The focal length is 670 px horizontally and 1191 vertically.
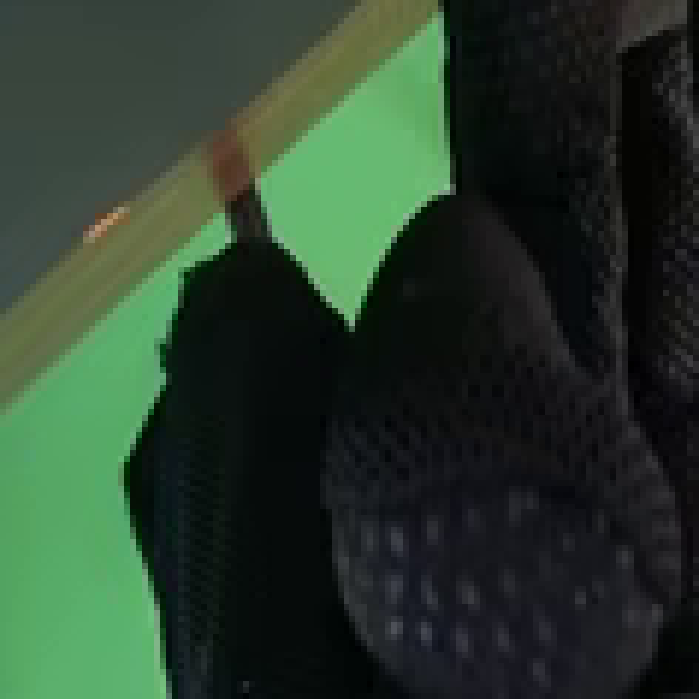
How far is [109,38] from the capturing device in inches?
7.48

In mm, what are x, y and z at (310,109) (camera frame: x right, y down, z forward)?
(-22, -82, 413)

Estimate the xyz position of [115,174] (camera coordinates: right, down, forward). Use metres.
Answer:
(-0.085, -0.037, 0.265)

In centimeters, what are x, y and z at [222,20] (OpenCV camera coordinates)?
(-4.1, -6.1, 22.9)

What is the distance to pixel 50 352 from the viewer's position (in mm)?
379

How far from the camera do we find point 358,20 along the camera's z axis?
1.108ft

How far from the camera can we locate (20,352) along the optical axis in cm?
34.3

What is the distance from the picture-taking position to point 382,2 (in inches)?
13.44

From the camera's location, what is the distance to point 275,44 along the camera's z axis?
282 millimetres

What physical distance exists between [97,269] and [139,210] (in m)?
0.033

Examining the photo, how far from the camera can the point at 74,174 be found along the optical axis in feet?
0.784

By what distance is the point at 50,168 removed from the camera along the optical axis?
0.224 metres

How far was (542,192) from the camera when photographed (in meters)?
0.078
